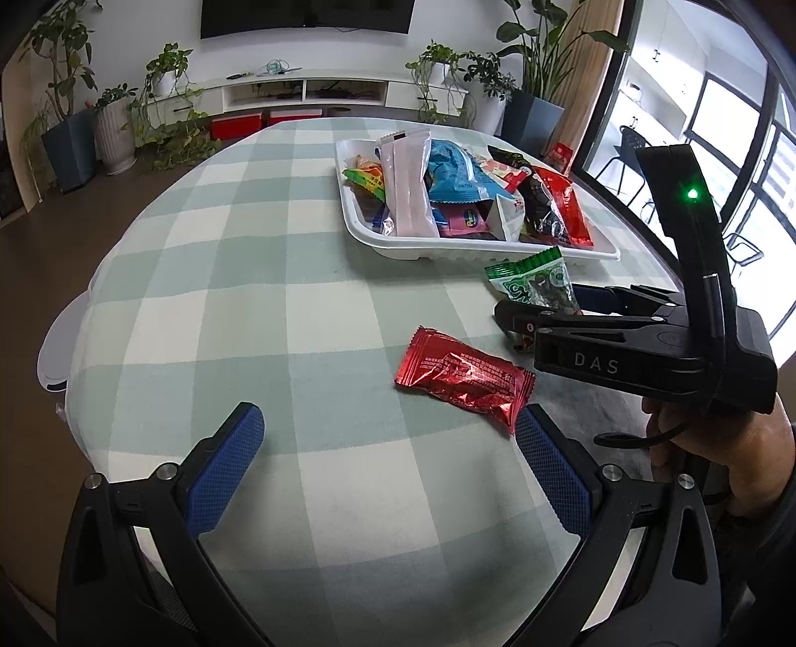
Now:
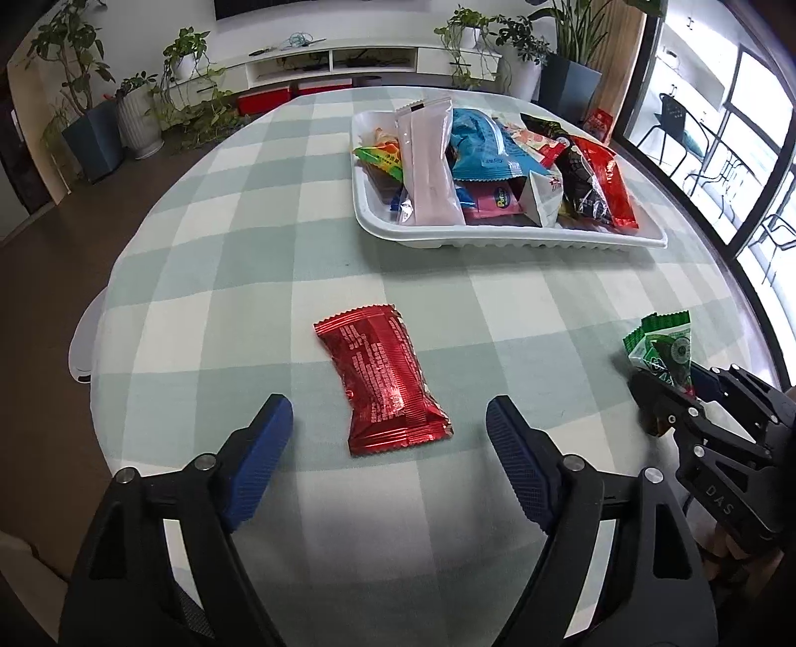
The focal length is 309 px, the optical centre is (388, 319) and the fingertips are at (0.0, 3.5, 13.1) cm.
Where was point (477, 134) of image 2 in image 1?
[451, 162]
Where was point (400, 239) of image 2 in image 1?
[387, 248]
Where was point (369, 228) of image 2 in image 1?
[360, 237]
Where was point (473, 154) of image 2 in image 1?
[447, 179]
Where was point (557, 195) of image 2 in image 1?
[520, 216]
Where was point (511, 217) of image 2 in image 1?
[478, 235]
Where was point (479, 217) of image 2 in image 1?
[451, 234]
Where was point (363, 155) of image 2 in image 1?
[351, 176]
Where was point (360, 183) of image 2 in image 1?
[349, 200]
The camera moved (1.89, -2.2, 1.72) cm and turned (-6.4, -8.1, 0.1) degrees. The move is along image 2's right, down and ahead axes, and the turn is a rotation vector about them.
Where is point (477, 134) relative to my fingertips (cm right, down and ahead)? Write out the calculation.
In image 1: (451, 162)
Lens distortion: too large to triangulate
Estimated depth ≈ 19.3 cm
Right of the camera ≈ 6.7 cm
Down from the camera ≈ -13.8 cm
From the fingertips = (right, down, depth) - fingertips = (6.7, -13.8, 19.3) - (0.0, 3.5, 13.1) = (6.7, -17.3, 6.2) cm
Between the fingers? no
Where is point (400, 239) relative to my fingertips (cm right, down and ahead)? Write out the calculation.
In image 1: (387, 248)
Lens distortion: small
Corrected for the turn = (387, 248) rotated by (6.4, 8.1, -0.1) degrees = (432, 210)
Parallax in x = 432 - 400 = 32 px
Pixels from centre = 432 - 388 = 44 px
Depth = (focal length × move right - pixels from centre × move ahead) / parallax = (309 × 1.89 - 44 × 1.72) / 32 = (584.01 - 75.68) / 32 = 508.33 / 32 = 15.9 cm
Right of the camera = (x - centre x) × depth / focal length = (400 - 388) × 15.9 / 309 = 0.6 cm
Down from the camera = (y - centre y) × depth / focal length = (239 - 319) × 15.9 / 309 = -4.1 cm
From the fingertips = (right, down, depth) - fingertips = (0.6, -4.1, 15.9) - (0.0, 3.5, 13.1) = (0.6, -7.6, 2.8) cm
Between the fingers? no
